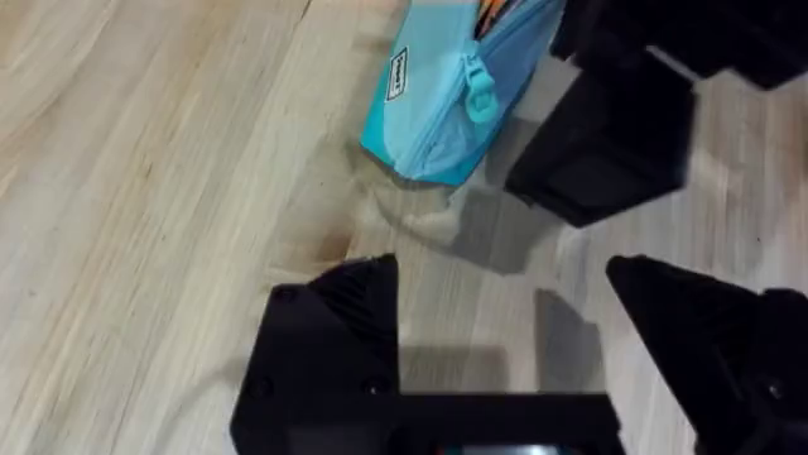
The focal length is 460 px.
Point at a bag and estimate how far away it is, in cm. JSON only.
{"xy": [442, 101], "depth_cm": 25.3}
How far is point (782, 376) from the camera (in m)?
0.104
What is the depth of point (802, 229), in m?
0.325
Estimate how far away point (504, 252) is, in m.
0.309
